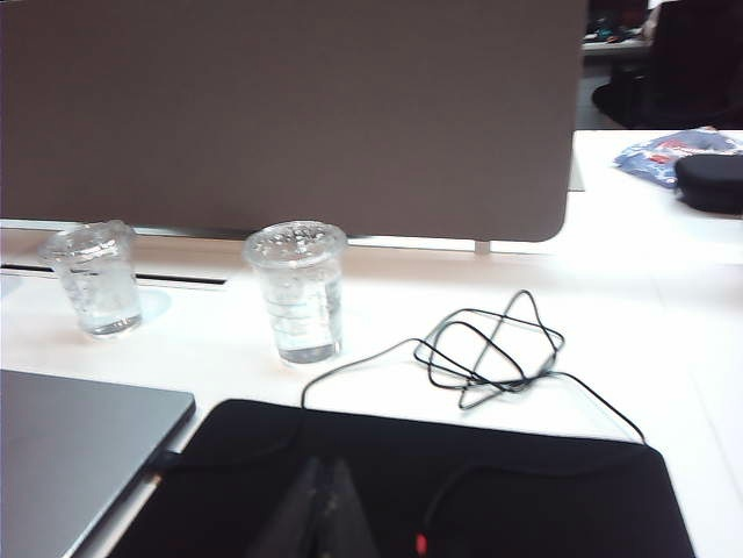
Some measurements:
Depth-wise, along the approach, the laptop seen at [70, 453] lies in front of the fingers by 21 centimeters.
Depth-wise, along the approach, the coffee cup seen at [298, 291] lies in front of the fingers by 32 centimeters.
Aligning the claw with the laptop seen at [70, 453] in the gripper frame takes 23 centimeters left and 25 centimeters down.
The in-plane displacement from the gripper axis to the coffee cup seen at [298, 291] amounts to 7 centimeters left and 17 centimeters down.
